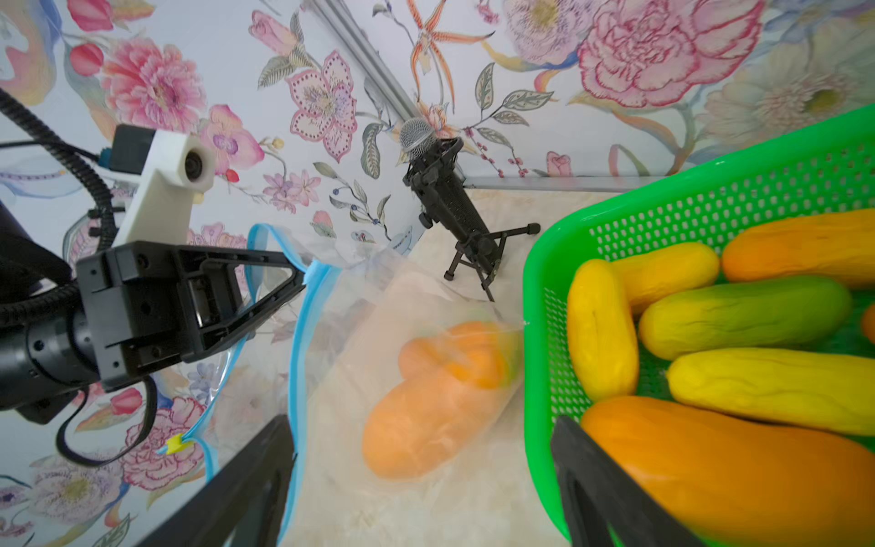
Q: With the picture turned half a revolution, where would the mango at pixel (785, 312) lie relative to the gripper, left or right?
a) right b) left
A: b
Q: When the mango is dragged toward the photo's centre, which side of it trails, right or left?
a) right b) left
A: a
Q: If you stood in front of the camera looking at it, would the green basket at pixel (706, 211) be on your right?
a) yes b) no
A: b
